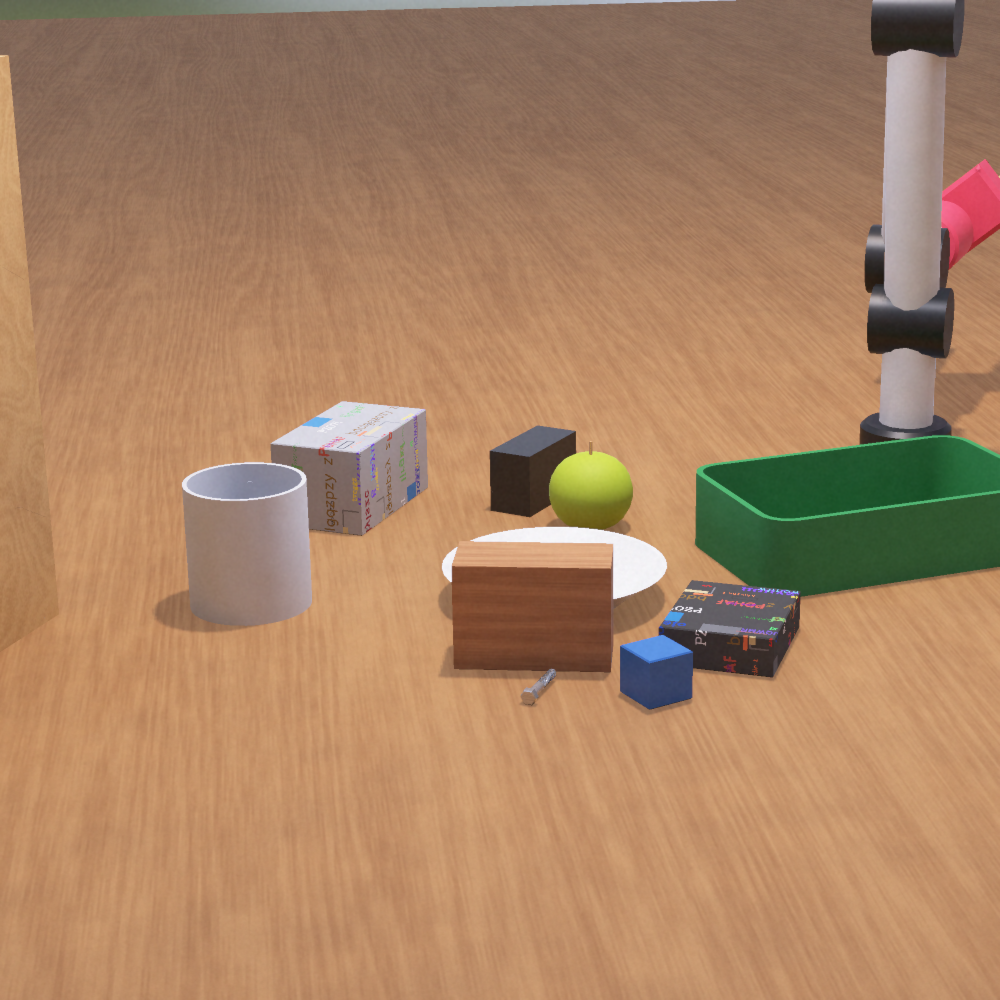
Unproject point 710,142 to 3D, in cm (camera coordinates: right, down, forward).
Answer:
(34.3, -58.3, 333.3)

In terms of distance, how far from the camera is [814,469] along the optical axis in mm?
1534

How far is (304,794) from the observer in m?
1.131

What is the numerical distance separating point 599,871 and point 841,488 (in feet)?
1.902

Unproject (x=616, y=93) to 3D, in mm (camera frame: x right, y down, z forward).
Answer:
(224, -782, 3934)

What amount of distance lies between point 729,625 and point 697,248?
130.4 cm

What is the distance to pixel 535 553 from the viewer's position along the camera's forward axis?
1.289 meters

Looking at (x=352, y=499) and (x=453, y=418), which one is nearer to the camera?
(x=352, y=499)

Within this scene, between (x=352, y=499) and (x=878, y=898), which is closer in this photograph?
(x=878, y=898)

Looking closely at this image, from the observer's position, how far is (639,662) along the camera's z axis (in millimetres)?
1229

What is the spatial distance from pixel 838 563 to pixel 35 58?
3675 mm

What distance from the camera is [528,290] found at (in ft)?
7.607

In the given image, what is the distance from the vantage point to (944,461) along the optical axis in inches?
61.73

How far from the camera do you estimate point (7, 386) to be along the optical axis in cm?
131.0

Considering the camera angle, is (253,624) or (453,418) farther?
(453,418)

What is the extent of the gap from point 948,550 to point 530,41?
3613mm

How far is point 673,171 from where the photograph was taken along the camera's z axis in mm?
3070
